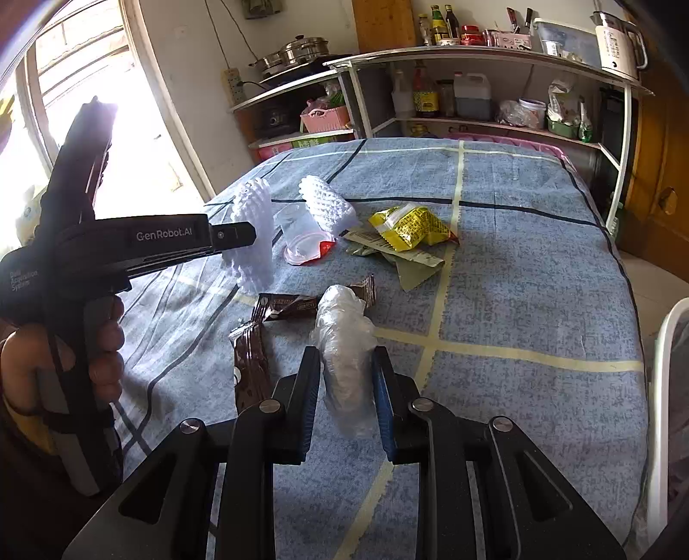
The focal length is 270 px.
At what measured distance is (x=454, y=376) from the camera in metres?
0.126

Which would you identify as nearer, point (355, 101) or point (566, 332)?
point (566, 332)

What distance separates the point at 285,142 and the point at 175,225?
1.290 metres

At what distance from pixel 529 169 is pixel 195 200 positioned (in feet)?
5.054

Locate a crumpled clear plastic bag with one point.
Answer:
[345,336]

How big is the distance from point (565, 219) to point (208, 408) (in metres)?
0.331

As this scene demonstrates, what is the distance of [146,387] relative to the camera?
16.2 cm

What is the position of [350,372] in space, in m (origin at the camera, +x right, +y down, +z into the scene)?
(0.003, 0.033, 0.104)

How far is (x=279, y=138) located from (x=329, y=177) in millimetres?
1086

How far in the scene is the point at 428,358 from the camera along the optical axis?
0.455 ft

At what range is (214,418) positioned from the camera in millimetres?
137

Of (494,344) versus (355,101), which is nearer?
(494,344)

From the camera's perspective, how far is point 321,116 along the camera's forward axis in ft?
3.033

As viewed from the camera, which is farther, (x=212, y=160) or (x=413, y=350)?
(x=212, y=160)

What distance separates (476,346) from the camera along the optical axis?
134 mm

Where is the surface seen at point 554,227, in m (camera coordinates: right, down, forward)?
(0.188, -0.055, 0.174)

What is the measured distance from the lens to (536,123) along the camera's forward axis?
0.687m

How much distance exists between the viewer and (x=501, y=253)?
0.173m
